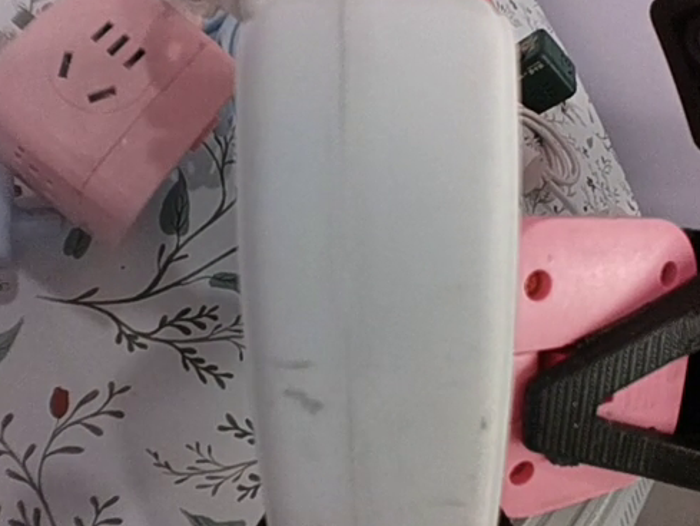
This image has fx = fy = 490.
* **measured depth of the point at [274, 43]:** 45 mm
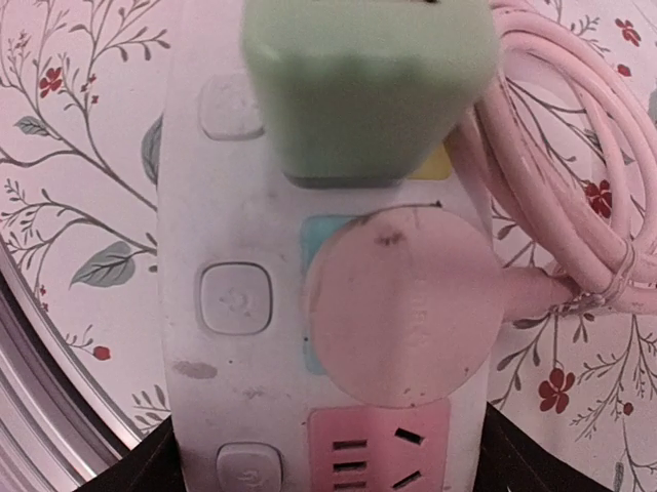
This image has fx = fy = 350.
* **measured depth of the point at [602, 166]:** 104 mm
